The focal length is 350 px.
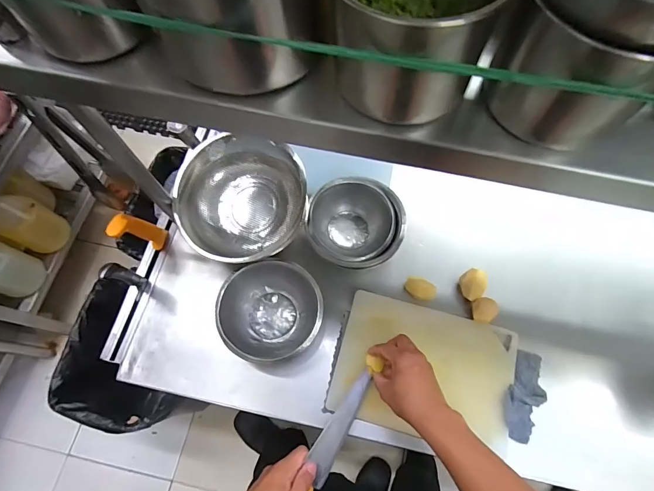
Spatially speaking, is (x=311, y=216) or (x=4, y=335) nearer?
(x=311, y=216)

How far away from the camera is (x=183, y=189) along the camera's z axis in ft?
2.055

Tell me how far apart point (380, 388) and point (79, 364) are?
863 mm

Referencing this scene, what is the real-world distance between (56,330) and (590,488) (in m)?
1.899

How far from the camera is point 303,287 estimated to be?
60.7 centimetres

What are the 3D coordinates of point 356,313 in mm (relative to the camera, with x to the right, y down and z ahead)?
(54, 124, 631)

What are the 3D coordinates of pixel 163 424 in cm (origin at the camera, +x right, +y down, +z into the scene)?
(-62.5, 68.7, 134.1)

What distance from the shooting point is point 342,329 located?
62.2 cm

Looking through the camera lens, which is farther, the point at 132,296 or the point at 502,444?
the point at 132,296

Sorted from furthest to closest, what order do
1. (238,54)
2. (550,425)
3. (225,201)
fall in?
(550,425), (225,201), (238,54)

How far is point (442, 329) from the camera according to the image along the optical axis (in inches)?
24.31

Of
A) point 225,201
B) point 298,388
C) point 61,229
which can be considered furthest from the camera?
point 61,229

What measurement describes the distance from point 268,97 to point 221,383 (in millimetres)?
484

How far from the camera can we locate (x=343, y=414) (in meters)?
0.549

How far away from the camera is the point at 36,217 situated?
1.251 meters

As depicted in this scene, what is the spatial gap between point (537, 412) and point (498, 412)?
0.348 metres

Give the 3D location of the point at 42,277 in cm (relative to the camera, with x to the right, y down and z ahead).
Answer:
(-105.1, 12.4, 134.8)

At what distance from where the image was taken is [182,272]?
0.686 m

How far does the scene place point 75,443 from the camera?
52.53 inches

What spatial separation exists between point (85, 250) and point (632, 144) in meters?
1.886

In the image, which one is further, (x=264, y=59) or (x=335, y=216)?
(x=335, y=216)

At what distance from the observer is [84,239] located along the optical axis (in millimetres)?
1615

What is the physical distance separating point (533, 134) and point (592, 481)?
2.625 ft
